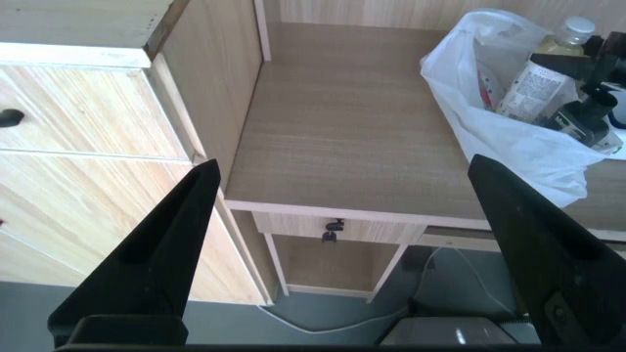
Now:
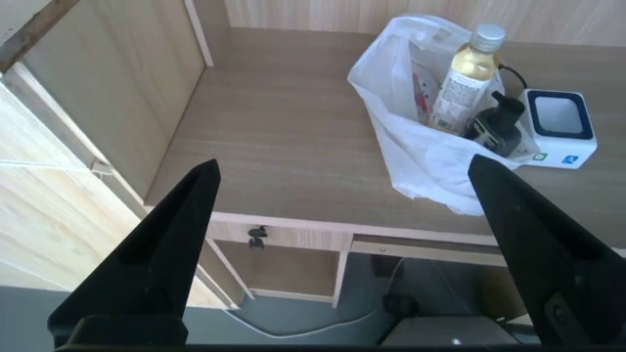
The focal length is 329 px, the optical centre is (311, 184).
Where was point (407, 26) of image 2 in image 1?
[475, 22]
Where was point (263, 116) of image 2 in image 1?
[330, 111]
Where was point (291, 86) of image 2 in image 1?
[353, 81]
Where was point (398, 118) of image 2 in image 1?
[481, 111]
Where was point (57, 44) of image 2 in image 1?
[180, 35]
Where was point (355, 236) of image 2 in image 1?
[428, 228]
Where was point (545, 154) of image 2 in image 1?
[619, 148]
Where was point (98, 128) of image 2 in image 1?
[201, 121]
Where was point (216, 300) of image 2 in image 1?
[257, 296]
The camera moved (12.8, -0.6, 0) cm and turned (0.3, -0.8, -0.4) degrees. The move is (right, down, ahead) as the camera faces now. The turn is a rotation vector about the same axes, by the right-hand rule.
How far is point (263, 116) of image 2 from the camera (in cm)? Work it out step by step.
Match in image 1: (330, 111)
Lens distortion: small
Without the rotation = (330, 111) rotated by (-0.3, 0.8, 0.4) degrees = (335, 113)
Shift in x = 335 - 263 = 72 px
Pixels from centre = 335 - 311 = 24 px
Depth = (focal length * move right - pixels from centre * move ahead) / shift = (329 * 12.8 - 24 * 0) / 72 = (4211.2 - 0) / 72 = 4211.2 / 72 = 58.5 cm
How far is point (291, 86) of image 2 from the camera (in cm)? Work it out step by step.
Match in image 1: (353, 81)
Lens distortion: small
Without the rotation = (353, 81) rotated by (-0.3, 0.8, 0.4) degrees = (358, 83)
Shift in x = 358 - 291 = 67 px
Pixels from centre = 358 - 311 = 47 px
Depth = (focal length * move right - pixels from centre * move ahead) / shift = (329 * 12.8 - 47 * 0) / 67 = (4211.2 - 0) / 67 = 4211.2 / 67 = 62.9 cm
